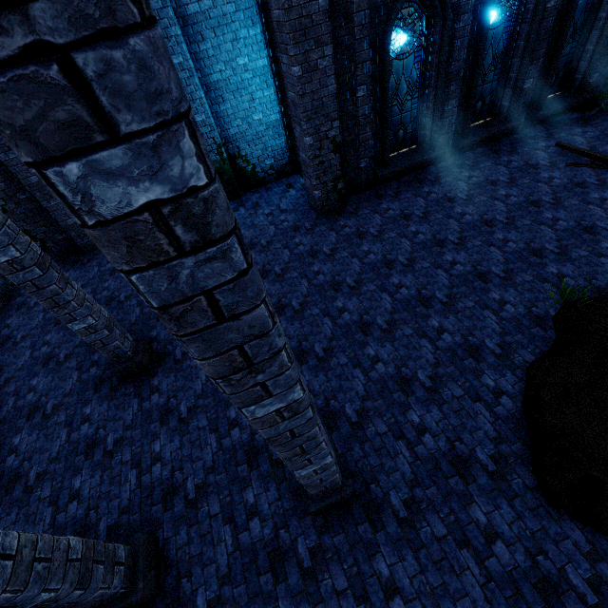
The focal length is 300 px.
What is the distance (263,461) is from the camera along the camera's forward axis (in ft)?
17.0

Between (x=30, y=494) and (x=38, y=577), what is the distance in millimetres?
3738

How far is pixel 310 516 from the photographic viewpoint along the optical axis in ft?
14.9

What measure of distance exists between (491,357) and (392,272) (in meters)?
2.94

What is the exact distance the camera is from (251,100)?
1012 cm

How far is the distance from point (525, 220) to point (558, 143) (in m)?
4.45

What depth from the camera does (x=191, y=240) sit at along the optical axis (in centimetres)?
113

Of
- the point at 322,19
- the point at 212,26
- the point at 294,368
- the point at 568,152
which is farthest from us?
the point at 568,152

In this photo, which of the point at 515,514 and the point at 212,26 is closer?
the point at 515,514

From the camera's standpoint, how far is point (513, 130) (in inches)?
430

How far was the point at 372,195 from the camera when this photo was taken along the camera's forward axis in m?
10.2

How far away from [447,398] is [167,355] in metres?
6.04

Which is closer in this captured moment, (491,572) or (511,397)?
(491,572)

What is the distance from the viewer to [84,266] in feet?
34.8

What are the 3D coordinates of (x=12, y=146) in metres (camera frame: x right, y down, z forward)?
(-0.78, -0.42, 0.82)

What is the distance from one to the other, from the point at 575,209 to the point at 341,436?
8.36m

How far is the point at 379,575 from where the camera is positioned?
398 centimetres

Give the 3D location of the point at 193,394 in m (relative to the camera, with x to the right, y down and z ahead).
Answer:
(-2.31, 1.89, 6.34)

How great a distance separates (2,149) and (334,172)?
30.9 ft

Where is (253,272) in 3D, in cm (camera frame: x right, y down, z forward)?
(-23, -14, 137)

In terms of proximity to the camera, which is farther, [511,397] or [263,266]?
[263,266]

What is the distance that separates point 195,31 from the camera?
28.1 feet

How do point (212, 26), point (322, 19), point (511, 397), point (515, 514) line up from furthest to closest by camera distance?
point (212, 26), point (322, 19), point (511, 397), point (515, 514)
